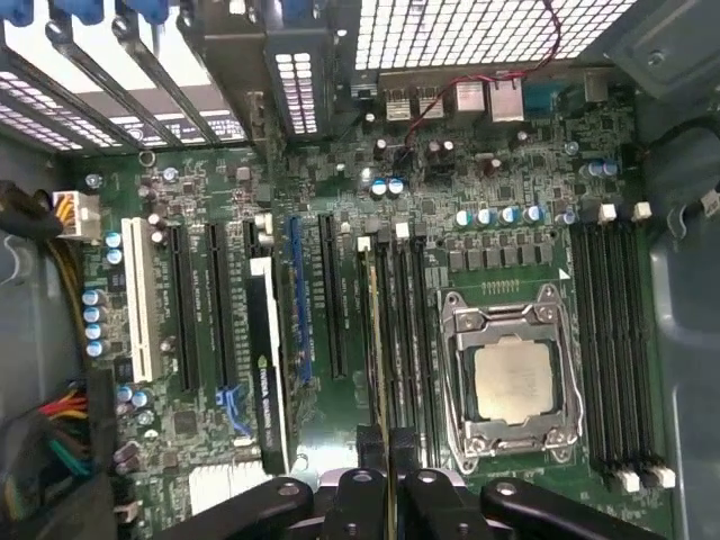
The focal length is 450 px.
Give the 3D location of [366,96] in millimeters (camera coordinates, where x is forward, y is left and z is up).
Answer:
(229, -3, 93)

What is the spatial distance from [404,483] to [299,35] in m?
0.139

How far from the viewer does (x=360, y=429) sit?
0.156m

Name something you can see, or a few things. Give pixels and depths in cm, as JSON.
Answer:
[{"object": "processor socket", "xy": [513, 377], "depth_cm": 24.6}]

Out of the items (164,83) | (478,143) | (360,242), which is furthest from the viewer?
(478,143)

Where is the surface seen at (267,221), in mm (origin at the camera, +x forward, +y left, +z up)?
(179, 37, 22)

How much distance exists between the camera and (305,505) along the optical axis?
10.3cm

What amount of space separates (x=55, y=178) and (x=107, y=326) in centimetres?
8.3

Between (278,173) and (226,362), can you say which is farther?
(226,362)

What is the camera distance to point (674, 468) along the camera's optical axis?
0.828ft

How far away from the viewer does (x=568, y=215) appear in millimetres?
249

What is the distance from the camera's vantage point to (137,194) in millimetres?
243

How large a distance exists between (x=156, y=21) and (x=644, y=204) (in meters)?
0.245

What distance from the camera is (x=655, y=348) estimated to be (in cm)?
25.7

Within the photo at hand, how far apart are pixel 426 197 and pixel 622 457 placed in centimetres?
18.6

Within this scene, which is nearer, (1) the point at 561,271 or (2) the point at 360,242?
(2) the point at 360,242

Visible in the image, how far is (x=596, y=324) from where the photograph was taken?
25.5cm

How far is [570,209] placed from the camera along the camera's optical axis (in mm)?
256
